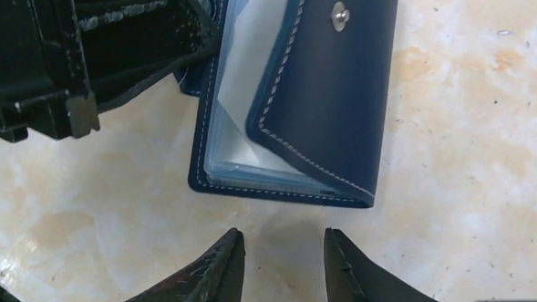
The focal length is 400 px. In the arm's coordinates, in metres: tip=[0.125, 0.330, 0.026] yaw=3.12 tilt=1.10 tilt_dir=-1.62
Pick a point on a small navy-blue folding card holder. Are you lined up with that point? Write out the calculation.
Small navy-blue folding card holder: pixel (330, 78)
Going straight down, the gripper lands at: (285, 239)
Error right in the picture ≈ 0.012 m
Error up in the picture ≈ 0.049 m
Picture right, in the arm's axes = (cos(yaw), sin(yaw)) = (cos(3.12), sin(3.12)) = (-1.000, 0.022)
Picture up, in the arm's axes = (-sin(yaw), cos(yaw)) = (-0.022, -1.000)
Move = error right * picture right + error up * picture up = 0.012 * (-1.000, 0.022) + 0.049 * (-0.022, -1.000) = (-0.013, -0.049) m
New position = tip + move = (0.125, 0.330) + (-0.013, -0.049) = (0.112, 0.281) m
Length of the move = sqrt((-0.013)^2 + (-0.049)^2) = 0.051 m
Lined up (within 0.02 m)? 0.051 >= 0.02, so no
